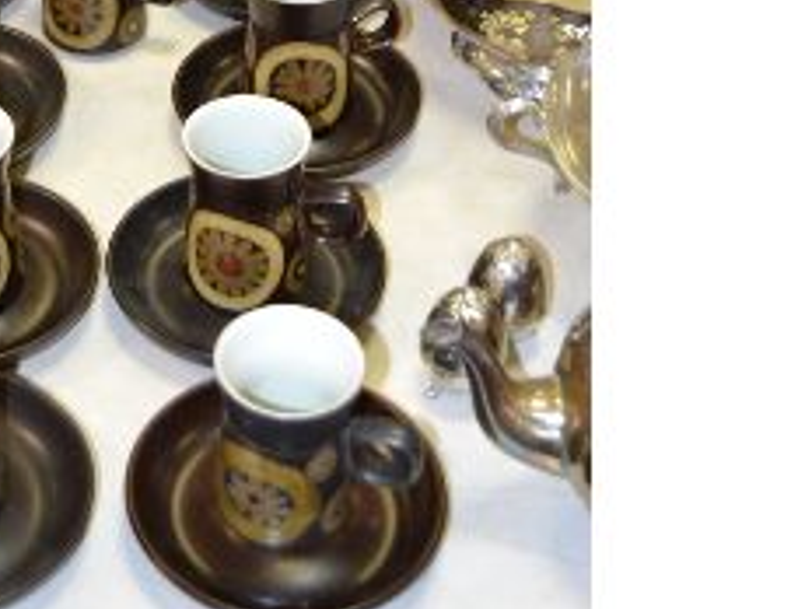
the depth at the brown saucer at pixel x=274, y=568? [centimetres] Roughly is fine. 148
